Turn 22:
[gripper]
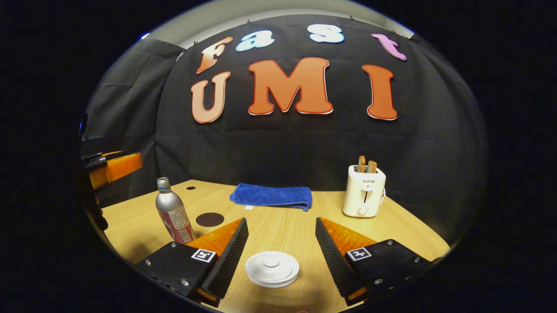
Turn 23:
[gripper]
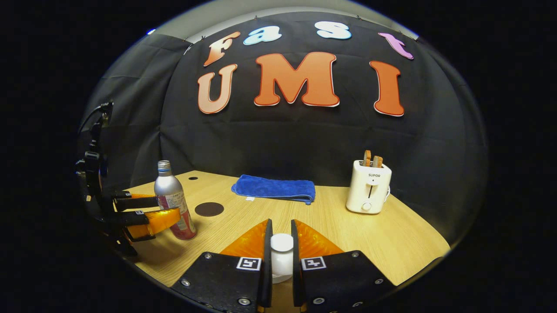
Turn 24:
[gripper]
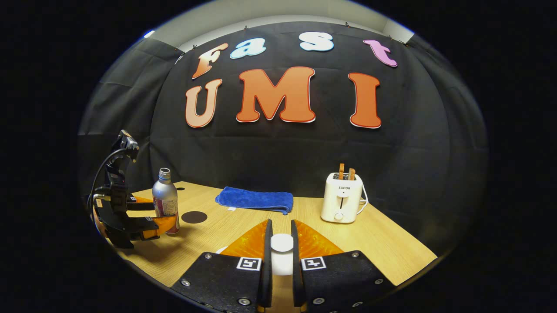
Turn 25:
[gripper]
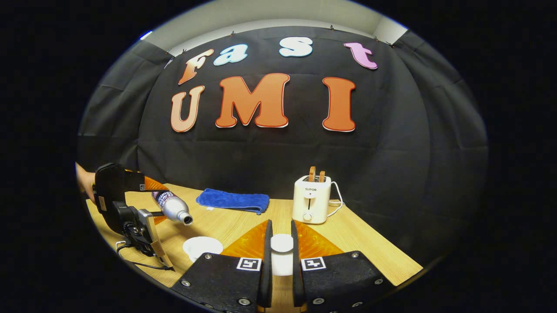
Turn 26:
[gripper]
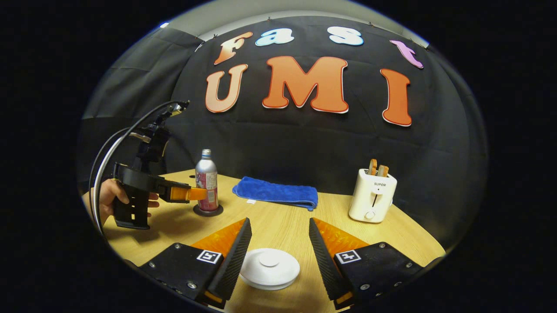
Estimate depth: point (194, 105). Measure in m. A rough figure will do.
0.70 m

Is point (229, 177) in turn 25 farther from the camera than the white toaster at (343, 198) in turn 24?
yes

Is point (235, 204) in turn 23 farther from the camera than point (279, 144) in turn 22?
no

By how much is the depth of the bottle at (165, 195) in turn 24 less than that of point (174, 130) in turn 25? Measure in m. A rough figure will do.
0.45 m

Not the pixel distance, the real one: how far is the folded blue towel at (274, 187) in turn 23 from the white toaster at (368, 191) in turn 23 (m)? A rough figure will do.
0.37 m

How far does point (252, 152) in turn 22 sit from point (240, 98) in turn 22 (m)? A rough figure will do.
0.30 m

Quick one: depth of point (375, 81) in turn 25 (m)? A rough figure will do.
0.47 m

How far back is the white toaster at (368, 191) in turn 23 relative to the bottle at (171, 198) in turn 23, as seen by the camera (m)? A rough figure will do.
0.14 m

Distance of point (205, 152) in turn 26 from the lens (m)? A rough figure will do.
0.34 m

